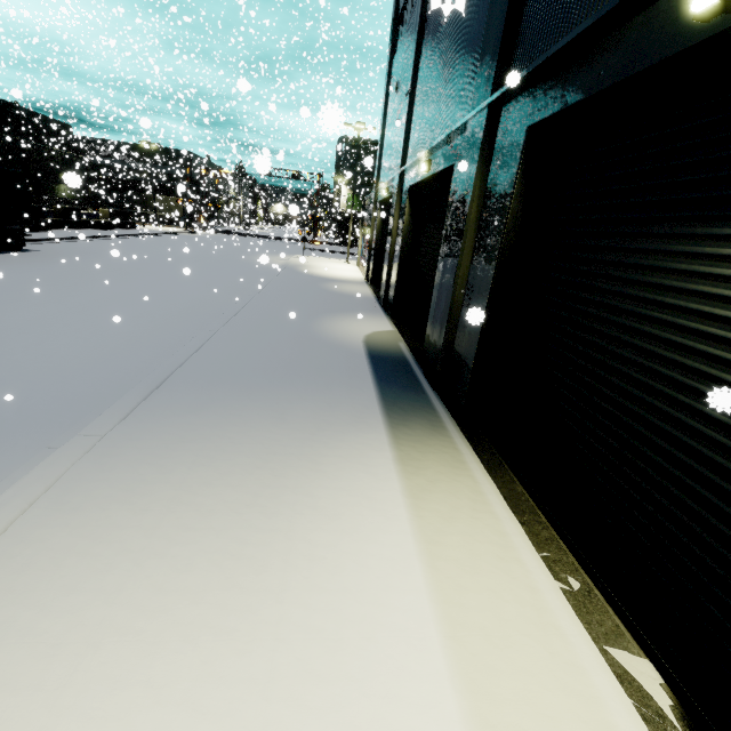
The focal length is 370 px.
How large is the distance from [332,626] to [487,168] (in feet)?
21.1

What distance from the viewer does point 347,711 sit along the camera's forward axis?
2324 mm

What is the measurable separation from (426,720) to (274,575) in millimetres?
1502

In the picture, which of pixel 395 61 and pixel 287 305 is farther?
pixel 395 61

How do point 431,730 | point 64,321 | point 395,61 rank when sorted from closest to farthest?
point 431,730, point 64,321, point 395,61

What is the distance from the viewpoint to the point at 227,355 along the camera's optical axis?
787 cm

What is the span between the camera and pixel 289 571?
3.19 m

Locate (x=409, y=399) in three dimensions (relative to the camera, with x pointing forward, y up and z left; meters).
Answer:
(6.83, -0.63, -0.82)

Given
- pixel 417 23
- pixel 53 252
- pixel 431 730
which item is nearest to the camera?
pixel 431 730

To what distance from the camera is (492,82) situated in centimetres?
554

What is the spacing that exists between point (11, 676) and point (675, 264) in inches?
219

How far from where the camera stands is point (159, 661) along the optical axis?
2455 mm

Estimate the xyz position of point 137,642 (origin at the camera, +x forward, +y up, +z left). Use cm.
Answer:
(254, -193, 159)

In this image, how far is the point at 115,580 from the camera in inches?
116

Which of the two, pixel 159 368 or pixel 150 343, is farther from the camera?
pixel 150 343

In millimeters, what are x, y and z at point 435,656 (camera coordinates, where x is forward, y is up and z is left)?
(2684, -2134, -516)

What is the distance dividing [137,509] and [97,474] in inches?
33.3

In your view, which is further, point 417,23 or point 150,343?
point 417,23

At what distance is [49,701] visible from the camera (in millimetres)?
2203

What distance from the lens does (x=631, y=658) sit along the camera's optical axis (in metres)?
2.96

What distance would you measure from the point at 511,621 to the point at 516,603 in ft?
0.67

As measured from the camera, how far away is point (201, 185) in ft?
186

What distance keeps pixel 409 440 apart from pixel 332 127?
443cm
